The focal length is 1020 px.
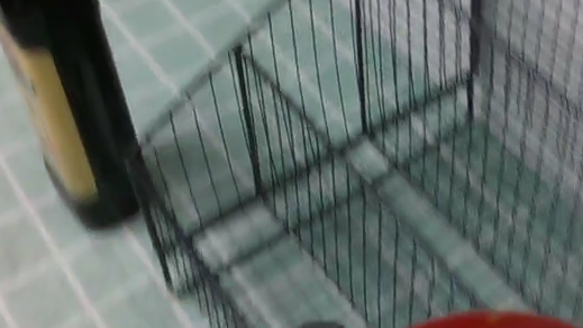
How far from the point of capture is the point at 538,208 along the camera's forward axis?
2.128 feet

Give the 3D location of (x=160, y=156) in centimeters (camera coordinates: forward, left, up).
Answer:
(71.7, 8.8, 0.5)

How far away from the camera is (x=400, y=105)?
0.729m

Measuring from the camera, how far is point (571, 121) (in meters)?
0.608

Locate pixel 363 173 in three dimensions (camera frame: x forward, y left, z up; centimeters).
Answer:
(68.8, -4.8, -0.7)

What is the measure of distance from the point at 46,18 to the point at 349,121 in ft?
0.829

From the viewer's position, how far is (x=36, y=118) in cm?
60.4

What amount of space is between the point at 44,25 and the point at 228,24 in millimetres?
289

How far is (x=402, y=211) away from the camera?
659 millimetres

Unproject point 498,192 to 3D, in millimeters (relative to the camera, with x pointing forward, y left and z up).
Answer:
(657, -134, -19)

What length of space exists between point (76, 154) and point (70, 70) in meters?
0.067

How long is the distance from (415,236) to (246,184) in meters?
0.124

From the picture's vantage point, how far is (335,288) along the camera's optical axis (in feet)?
2.067

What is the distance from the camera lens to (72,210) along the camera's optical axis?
26.59 inches

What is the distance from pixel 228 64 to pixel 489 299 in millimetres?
283

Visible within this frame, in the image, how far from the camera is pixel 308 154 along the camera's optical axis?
0.706 m

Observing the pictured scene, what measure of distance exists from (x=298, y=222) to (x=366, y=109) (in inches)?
4.31

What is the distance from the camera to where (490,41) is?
2.122 feet
